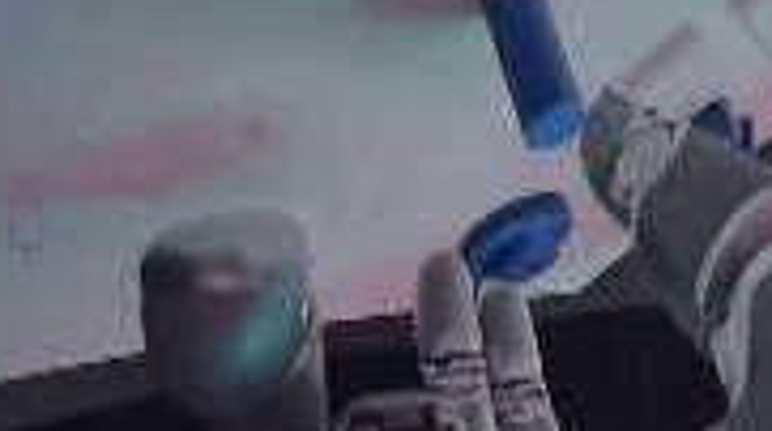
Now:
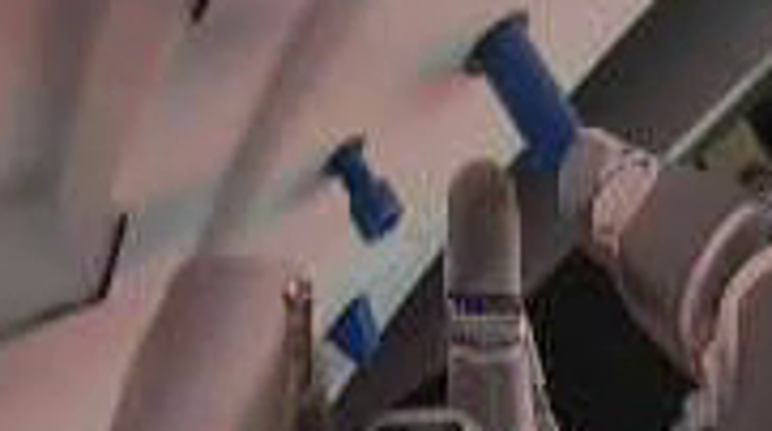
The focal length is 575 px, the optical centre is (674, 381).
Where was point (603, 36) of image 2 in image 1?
out of view
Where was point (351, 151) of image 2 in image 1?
out of view
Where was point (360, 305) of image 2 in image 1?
[751, 127]
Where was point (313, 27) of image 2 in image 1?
out of view
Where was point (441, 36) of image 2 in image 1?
out of view
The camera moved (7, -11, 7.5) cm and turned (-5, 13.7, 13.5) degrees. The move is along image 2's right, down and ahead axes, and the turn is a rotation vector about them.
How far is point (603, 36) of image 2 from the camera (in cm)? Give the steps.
In image 1: out of view, so can't triangulate
Estimated depth ≈ 22.1 cm
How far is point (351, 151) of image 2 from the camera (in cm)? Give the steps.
In image 1: out of view, so can't triangulate
Estimated depth ≈ 13.0 cm
